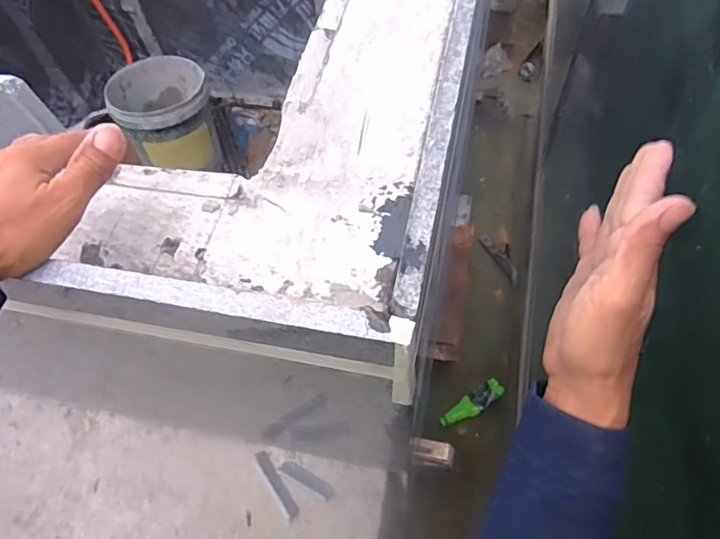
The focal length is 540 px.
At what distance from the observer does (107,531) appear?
742 millimetres

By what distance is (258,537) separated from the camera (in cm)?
72.8

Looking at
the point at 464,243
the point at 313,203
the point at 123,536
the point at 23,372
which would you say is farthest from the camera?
the point at 464,243

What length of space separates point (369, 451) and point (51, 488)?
18.13 inches

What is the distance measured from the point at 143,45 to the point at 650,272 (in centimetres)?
199.3

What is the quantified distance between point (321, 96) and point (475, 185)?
4.386ft

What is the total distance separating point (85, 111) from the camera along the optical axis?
1.884m

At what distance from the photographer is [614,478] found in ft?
1.143

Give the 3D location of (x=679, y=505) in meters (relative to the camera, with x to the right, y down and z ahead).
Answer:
(0.548, 0.405, 0.922)

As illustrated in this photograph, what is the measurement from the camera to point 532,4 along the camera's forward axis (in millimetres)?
2016

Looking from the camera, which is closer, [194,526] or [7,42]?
[194,526]

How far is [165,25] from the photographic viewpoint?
1820mm

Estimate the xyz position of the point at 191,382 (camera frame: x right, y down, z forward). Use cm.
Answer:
(-26.6, 17.9, 84.8)

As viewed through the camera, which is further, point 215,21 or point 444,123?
point 215,21

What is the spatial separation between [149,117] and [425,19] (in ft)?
3.743

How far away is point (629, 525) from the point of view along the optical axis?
1006 mm

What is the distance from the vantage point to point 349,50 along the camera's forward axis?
599 mm

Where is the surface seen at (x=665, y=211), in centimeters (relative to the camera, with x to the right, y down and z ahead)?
(17.4, -3.3, 30.7)

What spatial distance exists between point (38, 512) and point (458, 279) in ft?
3.696

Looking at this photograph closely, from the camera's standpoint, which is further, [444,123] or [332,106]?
[332,106]

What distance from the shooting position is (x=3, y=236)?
33.3 cm

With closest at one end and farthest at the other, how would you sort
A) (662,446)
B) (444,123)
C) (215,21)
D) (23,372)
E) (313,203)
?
(444,123) < (313,203) < (23,372) < (662,446) < (215,21)

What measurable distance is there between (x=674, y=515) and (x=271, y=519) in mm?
695
